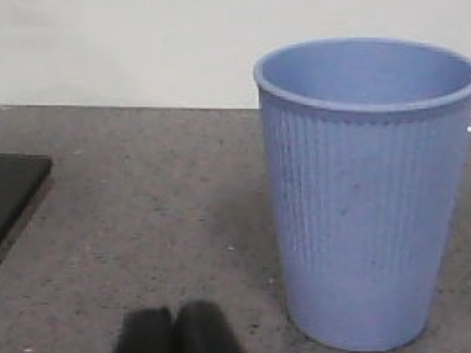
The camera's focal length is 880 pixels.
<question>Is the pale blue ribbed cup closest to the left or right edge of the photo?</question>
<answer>right</answer>
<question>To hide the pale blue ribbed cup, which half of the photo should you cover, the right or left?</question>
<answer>right</answer>
